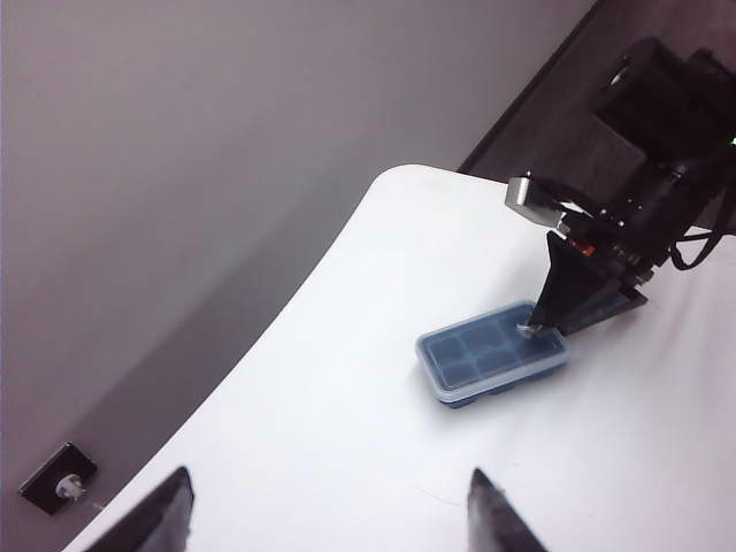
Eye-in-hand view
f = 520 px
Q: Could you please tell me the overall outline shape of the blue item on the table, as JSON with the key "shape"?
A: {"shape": "rectangle with rounded corners"}
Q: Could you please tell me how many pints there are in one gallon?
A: Eight pints
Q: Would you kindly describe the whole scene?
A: The view is tilted and shows a white table beside a plain grey wall. A black robot arm reaches in from the right and touches a covered blue item with several compartments. A dark socket with a white plug in it is on the wall at the lower left.
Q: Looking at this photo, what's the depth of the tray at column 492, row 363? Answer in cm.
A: I'd estimate 42.7 centimeters.
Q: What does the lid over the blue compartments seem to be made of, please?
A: It seems to be made of translucent plastic.
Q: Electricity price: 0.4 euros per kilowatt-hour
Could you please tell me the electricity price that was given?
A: 0.4 euros per kilowatt-hour
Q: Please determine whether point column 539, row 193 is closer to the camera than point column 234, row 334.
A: Yes.
